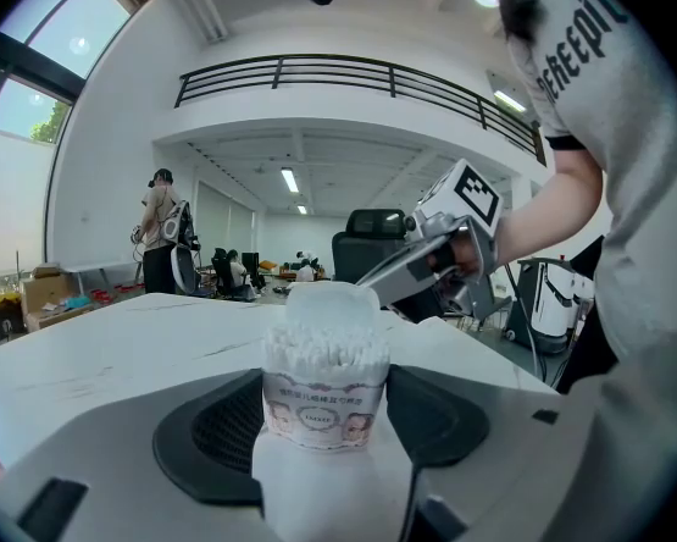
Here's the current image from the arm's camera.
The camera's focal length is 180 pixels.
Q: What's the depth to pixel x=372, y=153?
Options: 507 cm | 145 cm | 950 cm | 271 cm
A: 271 cm
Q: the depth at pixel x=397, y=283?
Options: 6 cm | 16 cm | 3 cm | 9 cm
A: 16 cm
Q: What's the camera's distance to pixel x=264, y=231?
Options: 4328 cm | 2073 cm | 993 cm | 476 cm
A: 476 cm
